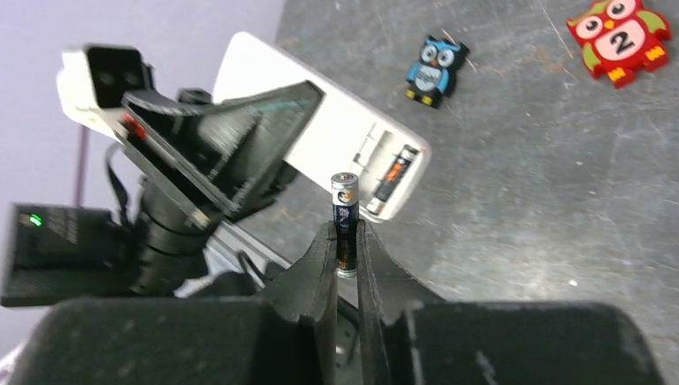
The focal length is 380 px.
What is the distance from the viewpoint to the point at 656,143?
27.1cm

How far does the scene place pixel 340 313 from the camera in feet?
0.29

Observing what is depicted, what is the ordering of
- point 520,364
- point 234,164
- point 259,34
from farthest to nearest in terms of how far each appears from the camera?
point 259,34 → point 234,164 → point 520,364

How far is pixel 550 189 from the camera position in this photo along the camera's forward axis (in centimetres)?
31.9

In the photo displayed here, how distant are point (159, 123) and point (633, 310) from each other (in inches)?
13.75

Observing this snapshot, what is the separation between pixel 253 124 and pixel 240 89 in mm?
26

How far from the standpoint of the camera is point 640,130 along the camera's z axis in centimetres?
27.9

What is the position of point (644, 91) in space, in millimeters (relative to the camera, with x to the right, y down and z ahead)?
(232, -76, 279)

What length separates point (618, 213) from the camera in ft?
0.93

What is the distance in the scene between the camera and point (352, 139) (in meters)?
0.21

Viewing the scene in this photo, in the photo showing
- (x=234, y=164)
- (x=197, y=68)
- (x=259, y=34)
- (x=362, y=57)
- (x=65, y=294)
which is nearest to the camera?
(x=234, y=164)

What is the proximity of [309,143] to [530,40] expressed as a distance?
259 millimetres

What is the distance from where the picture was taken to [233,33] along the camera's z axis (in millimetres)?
656

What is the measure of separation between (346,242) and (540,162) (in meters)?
0.28

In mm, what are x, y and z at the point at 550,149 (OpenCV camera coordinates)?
(182, -37, 324)

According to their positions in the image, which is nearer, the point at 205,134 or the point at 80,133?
the point at 205,134

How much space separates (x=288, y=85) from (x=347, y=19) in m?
0.38

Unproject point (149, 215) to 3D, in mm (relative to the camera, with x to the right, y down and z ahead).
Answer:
(-126, 15, 256)

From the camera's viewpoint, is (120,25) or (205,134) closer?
(205,134)

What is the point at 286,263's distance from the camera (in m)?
0.56

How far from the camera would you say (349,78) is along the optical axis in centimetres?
51.5

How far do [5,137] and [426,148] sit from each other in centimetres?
57.5

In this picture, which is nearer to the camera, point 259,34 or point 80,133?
point 80,133
